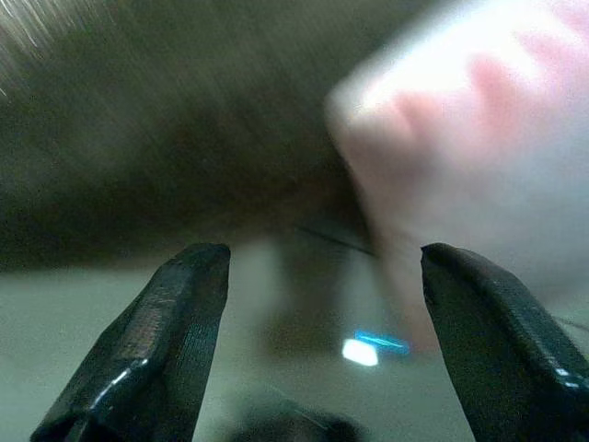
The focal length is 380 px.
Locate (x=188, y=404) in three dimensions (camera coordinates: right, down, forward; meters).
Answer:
(-0.022, 0.036, 0.074)

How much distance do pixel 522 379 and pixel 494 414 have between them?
1.3cm

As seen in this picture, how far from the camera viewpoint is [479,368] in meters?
0.07

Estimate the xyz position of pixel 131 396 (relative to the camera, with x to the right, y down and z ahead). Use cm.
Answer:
(-2.5, 2.6, 5.7)

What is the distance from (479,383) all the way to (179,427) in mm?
59

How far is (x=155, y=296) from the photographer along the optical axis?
68 millimetres

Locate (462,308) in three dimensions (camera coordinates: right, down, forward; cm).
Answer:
(3.6, 1.9, 8.2)

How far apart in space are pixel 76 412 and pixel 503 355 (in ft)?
0.23

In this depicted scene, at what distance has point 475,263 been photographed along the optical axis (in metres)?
0.08

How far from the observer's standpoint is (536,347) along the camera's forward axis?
0.06m

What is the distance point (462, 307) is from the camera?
8.2cm

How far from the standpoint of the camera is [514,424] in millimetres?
65

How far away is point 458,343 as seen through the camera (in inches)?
3.33

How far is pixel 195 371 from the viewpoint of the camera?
7.8 centimetres

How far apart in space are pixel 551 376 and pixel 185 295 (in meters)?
0.06

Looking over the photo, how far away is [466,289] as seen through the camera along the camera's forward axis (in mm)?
80

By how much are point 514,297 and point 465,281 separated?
0.01m
